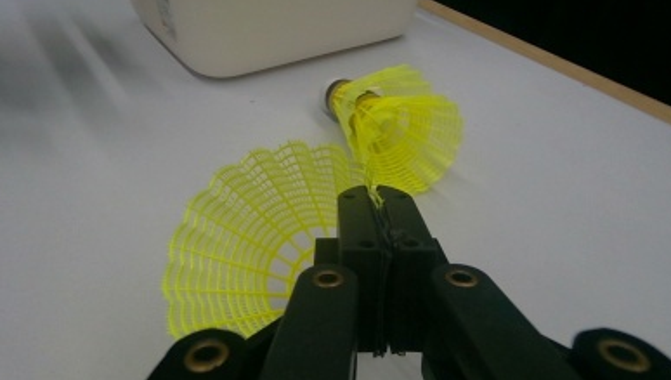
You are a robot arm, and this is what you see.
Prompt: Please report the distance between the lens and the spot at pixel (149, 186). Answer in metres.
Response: Approx. 0.211 m.

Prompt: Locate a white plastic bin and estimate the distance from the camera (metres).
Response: (276, 19), 0.285 m

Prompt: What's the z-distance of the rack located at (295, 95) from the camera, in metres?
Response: Not visible.

